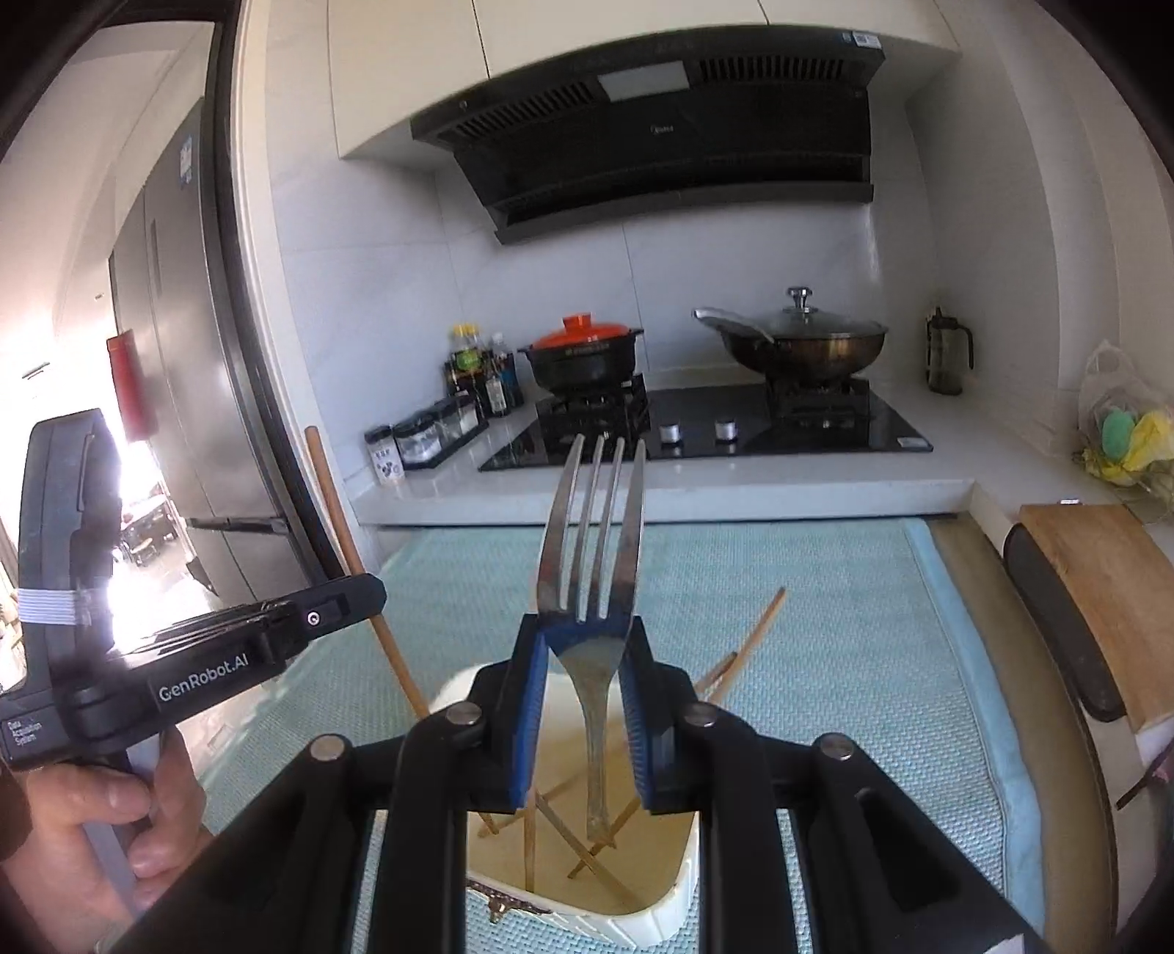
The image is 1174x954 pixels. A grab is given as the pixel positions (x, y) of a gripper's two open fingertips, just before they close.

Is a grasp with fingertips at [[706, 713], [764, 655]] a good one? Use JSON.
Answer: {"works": true}

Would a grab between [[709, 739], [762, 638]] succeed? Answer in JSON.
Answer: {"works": true}

